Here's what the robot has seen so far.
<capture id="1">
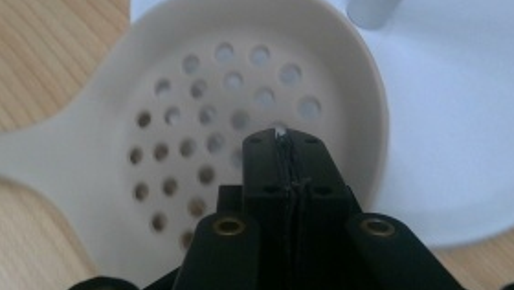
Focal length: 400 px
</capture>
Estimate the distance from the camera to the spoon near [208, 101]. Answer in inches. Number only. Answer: 4.8
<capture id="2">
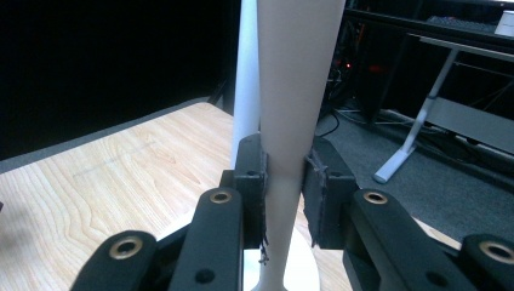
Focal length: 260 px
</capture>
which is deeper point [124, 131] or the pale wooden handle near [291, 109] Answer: point [124, 131]
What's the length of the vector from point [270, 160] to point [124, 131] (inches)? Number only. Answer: 21.4
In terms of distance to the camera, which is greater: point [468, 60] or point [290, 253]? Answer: point [468, 60]
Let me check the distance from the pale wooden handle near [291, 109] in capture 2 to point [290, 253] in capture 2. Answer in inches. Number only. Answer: 12.2
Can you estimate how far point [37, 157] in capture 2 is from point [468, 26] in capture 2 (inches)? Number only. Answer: 76.0
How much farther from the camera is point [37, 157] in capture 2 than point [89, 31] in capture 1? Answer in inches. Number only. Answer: 39.5
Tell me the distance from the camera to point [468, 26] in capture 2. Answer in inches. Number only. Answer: 42.1
